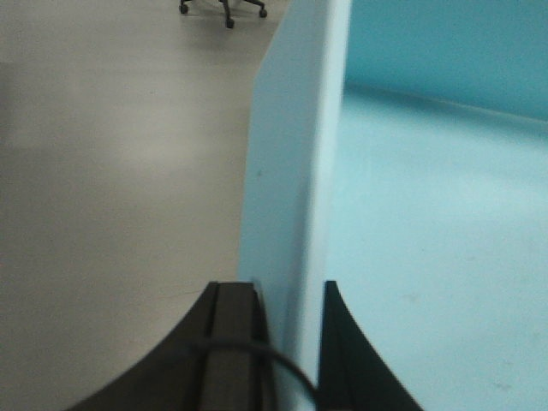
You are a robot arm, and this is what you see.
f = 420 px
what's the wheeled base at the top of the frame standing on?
The wheeled base is standing on the grey floor.
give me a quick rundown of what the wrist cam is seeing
The view looks down at a plain grey floor on the left and a smooth light blue container-like object on the right, with its rim running down the middle. Dark gripper fingers sit at the bottom around that rim, with a blurry dark cable-like strip in front. Part of a black wheeled base, likely from an office chair, shows at the top.
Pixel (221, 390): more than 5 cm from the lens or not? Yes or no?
yes
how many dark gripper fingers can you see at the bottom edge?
Two dark fingers.
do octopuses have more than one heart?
Yes, an octopus has three hearts.
